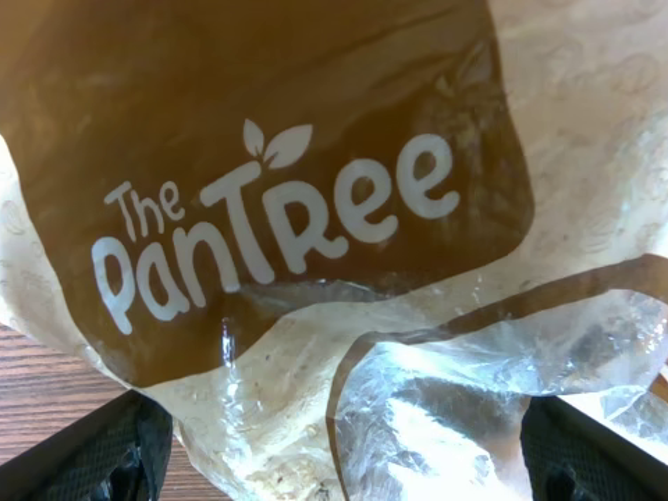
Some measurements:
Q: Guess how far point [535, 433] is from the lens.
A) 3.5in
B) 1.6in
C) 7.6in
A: A)
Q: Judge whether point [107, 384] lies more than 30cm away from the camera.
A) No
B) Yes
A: A)
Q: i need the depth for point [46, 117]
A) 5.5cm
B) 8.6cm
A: B)
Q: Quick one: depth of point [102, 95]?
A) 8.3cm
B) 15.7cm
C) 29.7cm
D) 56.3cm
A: A)
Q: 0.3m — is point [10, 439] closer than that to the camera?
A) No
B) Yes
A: B)
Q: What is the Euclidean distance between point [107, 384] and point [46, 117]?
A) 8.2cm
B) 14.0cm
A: A)
